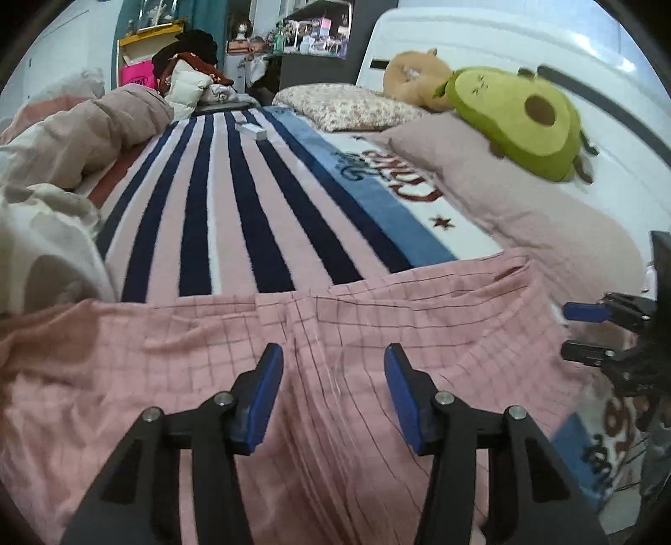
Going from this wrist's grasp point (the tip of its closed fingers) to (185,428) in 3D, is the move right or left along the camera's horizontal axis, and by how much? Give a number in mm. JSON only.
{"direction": "left", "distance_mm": 46}

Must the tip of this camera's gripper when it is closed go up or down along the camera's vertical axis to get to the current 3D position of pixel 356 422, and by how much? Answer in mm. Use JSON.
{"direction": "down", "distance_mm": 44}

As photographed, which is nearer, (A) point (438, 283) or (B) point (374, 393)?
(B) point (374, 393)

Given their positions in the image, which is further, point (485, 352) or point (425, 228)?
point (425, 228)

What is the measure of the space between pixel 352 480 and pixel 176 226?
1.020 ft

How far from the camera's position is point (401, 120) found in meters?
0.64

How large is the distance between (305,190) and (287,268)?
16.7cm

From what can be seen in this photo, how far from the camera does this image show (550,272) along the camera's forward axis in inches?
9.63

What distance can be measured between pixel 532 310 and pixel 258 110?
3.478 ft

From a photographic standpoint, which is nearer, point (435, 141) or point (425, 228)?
point (425, 228)

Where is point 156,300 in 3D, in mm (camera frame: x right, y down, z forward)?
(-157, 16, 190)

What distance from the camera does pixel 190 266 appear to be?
0.23m

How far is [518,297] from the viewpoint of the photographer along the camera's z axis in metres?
0.20

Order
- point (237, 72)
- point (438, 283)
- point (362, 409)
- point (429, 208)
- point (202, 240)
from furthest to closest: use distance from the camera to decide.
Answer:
point (237, 72), point (429, 208), point (202, 240), point (438, 283), point (362, 409)

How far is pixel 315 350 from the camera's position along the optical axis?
0.504ft

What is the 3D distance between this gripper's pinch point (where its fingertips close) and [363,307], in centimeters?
6.4

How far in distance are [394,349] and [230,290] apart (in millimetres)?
156

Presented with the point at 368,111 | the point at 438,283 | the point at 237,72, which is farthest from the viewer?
the point at 237,72

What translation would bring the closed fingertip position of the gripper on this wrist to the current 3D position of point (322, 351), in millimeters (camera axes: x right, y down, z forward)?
(-6, 8, 23)

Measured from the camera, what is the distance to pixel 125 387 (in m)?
0.11

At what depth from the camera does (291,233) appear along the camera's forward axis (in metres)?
0.28

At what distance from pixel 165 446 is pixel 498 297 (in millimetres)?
260

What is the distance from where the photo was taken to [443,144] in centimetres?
42.0

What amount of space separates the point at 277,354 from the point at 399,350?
5.4 cm

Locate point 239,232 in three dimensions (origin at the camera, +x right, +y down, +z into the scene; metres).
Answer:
(-0.103, -0.055, 0.270)

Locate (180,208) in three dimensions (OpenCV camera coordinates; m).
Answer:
(-0.206, -0.101, 0.298)

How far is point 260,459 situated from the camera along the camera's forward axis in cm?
10.9
